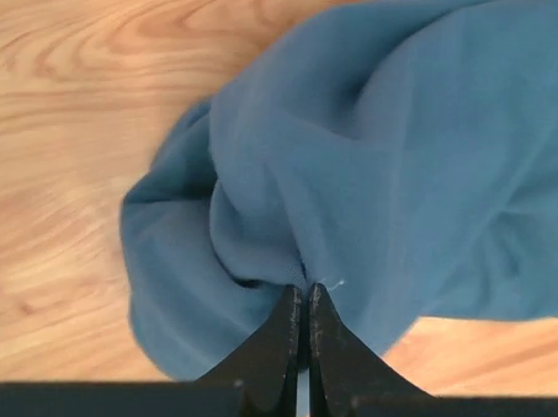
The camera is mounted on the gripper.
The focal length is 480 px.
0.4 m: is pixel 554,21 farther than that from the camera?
no
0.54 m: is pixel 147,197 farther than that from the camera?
no
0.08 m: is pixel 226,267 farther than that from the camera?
yes
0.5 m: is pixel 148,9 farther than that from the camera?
no
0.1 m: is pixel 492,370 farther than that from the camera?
yes
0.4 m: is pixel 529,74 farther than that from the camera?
no
